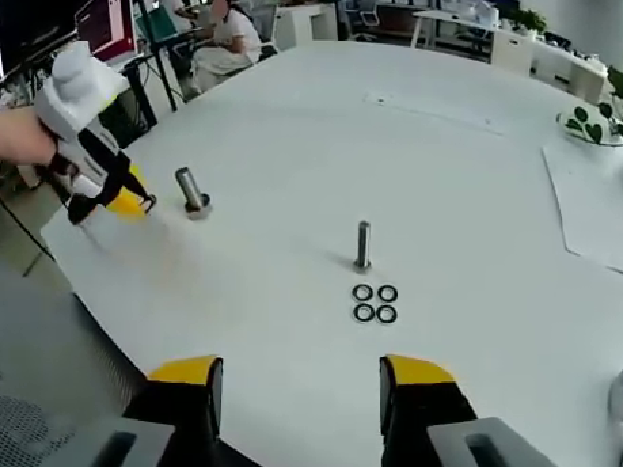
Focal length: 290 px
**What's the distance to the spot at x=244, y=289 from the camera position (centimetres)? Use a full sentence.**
The range from the camera to the spot at x=244, y=289 is 27.6 cm.

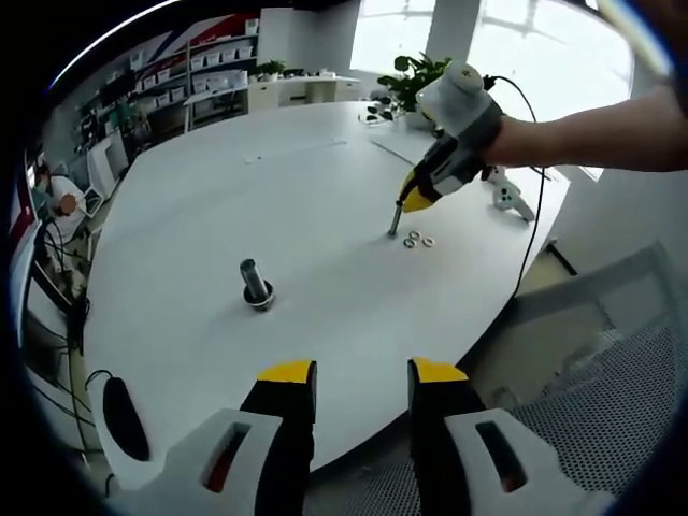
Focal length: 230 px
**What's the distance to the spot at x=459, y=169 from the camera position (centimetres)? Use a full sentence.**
The range from the camera to the spot at x=459, y=169 is 21.6 cm.

